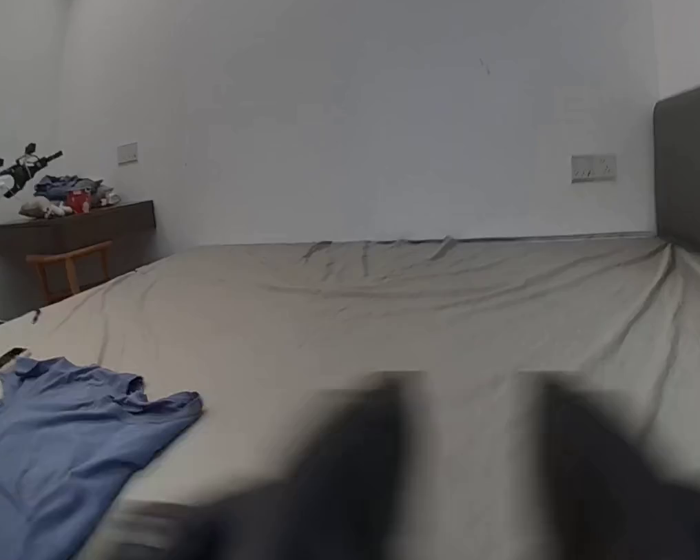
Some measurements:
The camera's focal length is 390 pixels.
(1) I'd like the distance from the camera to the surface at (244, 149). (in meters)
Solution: It's 1.597 m away.
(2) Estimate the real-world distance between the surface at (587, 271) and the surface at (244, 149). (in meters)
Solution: It's about 1.393 m.
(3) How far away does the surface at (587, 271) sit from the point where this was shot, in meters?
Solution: 0.858 m from the camera.
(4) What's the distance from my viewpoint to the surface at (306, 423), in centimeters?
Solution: Roughly 50.1 cm.
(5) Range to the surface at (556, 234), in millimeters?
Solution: That's 1275 mm.
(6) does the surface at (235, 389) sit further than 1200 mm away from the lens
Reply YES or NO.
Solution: NO.
